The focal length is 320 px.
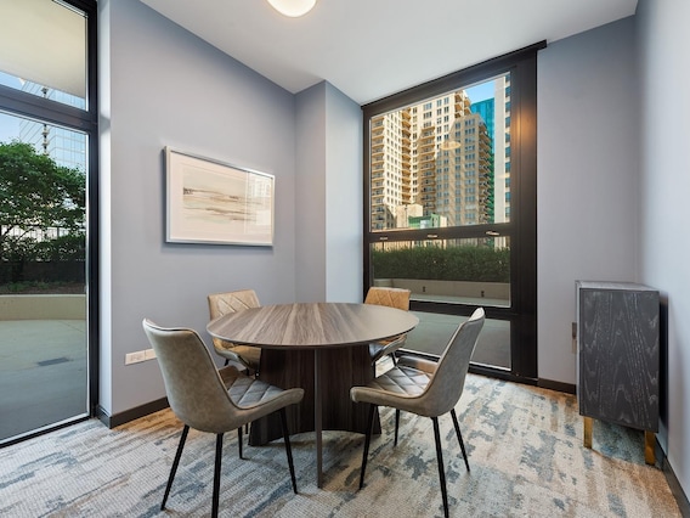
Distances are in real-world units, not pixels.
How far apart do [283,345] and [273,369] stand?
62cm

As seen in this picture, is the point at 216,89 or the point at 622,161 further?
the point at 216,89

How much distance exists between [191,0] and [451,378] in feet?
9.93

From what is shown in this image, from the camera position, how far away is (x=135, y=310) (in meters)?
2.31

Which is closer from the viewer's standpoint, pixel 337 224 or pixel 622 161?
pixel 622 161

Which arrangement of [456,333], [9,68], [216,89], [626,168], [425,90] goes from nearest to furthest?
[456,333] < [9,68] < [626,168] < [216,89] < [425,90]

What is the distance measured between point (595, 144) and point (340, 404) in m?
2.77

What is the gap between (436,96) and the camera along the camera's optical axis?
11.0 ft

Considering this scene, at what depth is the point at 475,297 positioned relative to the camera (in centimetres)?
316

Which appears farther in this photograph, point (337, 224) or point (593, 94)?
point (337, 224)

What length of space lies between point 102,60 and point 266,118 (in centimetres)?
137

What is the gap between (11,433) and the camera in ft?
6.53

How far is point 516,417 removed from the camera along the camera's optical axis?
7.33 feet

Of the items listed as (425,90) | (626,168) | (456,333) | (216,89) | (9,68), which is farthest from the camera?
(425,90)

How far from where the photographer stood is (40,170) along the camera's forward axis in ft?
7.04

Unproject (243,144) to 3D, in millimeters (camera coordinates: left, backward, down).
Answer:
(975, -3053, -1108)

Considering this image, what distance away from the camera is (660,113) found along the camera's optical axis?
1.82m

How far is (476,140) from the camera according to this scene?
10.4ft

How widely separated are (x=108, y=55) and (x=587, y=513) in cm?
380

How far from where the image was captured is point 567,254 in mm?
2586

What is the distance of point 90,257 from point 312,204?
195 cm

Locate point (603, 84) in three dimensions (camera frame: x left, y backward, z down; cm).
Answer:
(-204, -245, -138)

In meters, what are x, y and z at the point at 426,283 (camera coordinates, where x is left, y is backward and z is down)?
(-0.91, -3.48, 0.28)
